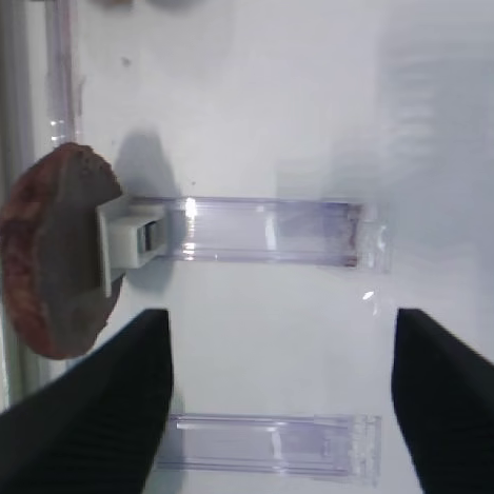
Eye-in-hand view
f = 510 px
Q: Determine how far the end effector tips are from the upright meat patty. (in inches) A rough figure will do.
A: About 4 inches.
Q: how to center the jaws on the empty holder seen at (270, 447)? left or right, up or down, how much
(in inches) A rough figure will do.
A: Left: 0 inches, then down: 6 inches.
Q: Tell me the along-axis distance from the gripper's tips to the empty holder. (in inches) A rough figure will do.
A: About 5 inches.
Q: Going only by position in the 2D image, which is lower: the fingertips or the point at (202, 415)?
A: The point at (202, 415).
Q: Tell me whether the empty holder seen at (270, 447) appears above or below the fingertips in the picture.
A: Below.
